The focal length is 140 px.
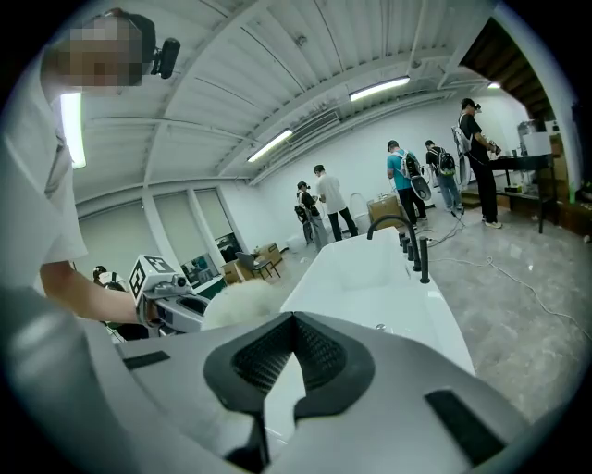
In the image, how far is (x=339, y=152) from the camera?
10.182 feet

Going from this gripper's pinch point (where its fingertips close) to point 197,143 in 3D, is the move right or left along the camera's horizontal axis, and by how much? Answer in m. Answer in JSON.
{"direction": "left", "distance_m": 1.717}

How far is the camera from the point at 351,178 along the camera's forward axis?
10.525 feet

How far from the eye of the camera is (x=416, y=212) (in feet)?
8.265

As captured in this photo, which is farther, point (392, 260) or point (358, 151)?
point (358, 151)

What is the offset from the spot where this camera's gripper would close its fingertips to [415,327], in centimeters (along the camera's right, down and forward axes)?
(72.2, 45.7, 50.8)

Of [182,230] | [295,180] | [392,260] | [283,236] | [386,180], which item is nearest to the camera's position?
[392,260]

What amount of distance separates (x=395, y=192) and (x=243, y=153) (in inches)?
137.31

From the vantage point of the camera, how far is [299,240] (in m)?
3.913

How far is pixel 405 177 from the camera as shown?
6.277 feet

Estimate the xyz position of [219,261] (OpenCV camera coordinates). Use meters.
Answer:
(-1.695, 0.416, 2.840)

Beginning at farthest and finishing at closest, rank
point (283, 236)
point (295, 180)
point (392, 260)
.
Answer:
point (283, 236)
point (295, 180)
point (392, 260)

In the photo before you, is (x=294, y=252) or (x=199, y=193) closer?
(x=199, y=193)

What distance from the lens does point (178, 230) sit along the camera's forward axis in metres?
2.349

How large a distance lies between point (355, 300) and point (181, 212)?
346.1cm

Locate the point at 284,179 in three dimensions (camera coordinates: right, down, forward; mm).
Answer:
(-372, -1893, 3960)

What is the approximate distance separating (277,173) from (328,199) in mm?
2342

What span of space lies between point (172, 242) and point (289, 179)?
131.12 inches

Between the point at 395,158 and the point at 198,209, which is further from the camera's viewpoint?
the point at 198,209

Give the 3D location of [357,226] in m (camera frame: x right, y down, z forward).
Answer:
(1.352, -0.362, 2.974)

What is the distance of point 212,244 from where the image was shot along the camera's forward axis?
2.777m

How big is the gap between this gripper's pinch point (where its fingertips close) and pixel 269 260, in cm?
254.6

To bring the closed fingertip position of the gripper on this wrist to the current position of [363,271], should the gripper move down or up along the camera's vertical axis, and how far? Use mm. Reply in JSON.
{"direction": "down", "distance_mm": 226}

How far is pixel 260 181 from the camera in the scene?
433.3cm

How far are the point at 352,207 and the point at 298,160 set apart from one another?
200.1 centimetres

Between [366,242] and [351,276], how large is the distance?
36.3 centimetres

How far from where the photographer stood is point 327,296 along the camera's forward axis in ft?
3.584
